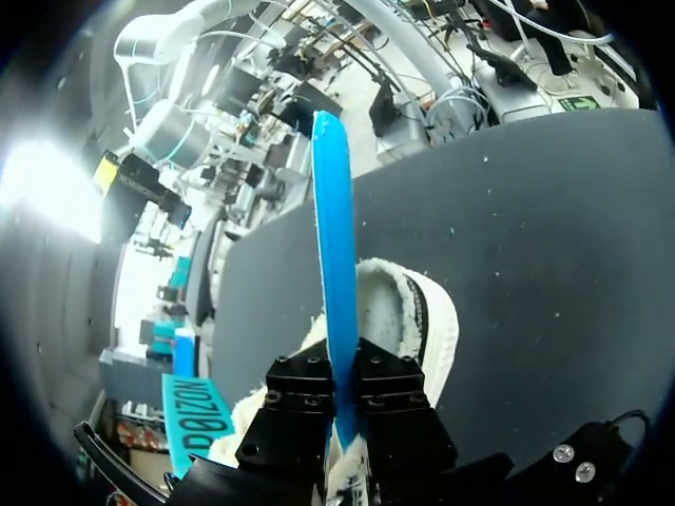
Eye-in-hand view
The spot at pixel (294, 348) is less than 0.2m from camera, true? No
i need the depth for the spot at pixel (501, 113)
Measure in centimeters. About 50.7cm
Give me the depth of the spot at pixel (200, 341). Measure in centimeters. About 103.0cm
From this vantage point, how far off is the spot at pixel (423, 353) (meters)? About 0.098m
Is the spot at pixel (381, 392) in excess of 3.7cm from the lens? Yes
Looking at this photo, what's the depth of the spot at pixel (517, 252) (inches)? About 4.2in
